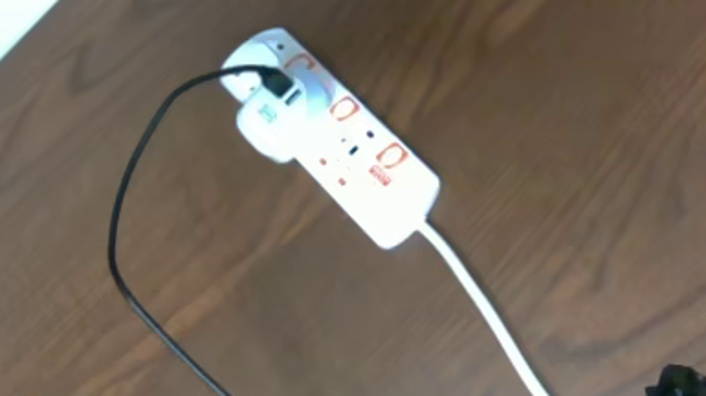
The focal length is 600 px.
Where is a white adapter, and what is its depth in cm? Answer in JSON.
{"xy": [312, 125], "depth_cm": 44.6}
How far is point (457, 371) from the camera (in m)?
0.417
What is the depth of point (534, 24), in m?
0.446
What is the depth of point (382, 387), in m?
0.430
